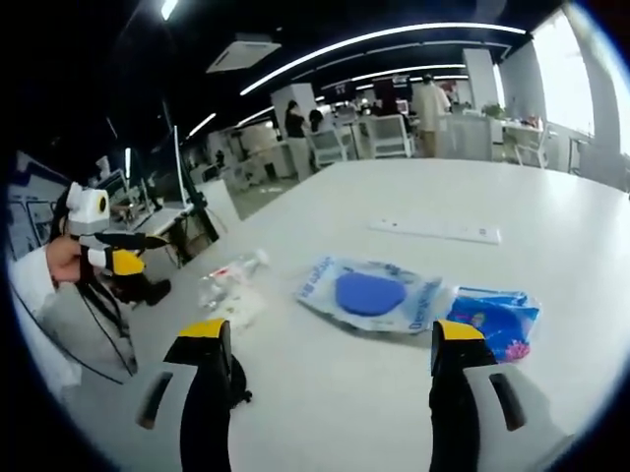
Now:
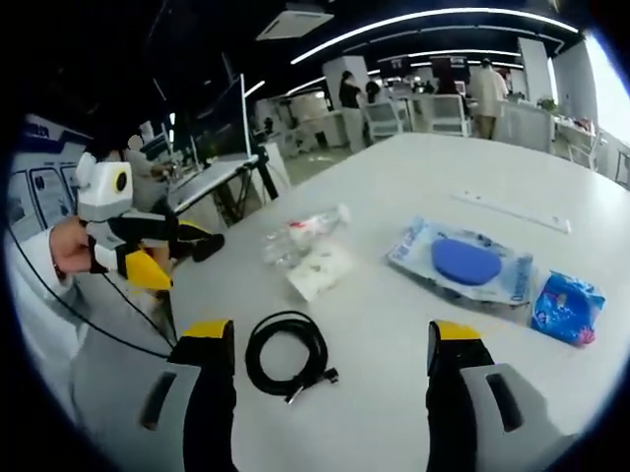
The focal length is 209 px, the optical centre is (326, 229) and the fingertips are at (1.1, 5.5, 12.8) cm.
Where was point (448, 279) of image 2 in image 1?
[348, 313]
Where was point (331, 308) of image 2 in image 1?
[248, 342]
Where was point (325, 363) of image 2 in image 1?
[244, 387]
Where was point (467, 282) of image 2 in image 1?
[367, 314]
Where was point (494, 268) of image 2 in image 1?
[397, 297]
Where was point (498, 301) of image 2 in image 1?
[395, 330]
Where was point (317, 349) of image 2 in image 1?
[237, 376]
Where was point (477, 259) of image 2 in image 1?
[380, 289]
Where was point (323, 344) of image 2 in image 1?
[242, 372]
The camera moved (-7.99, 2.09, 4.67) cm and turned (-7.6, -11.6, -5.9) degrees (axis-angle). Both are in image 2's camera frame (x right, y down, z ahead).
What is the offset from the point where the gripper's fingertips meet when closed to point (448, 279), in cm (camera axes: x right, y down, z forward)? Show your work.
Same point in image 1: (348, 313)
Lens distortion: too large to triangulate
Depth: about 22.9 cm
Right of the camera: about 15.6 cm
Down from the camera: about 6.4 cm
Offset = (right, down, depth) - fingertips = (15.6, 6.4, 22.9) - (1.1, 5.5, 12.8) = (14.5, 0.9, 10.1) cm
Would the fingertips close on that exact spot? no
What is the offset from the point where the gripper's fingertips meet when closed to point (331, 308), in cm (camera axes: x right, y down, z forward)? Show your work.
Same point in image 1: (248, 342)
Lens distortion: too large to triangulate
Depth: about 25.8 cm
Right of the camera: about 0.6 cm
Down from the camera: about 10.3 cm
Offset = (right, down, depth) - fingertips = (0.6, 10.3, 25.8) - (1.1, 5.5, 12.8) = (-0.5, 4.8, 13.0) cm
Would the fingertips close on that exact spot? no
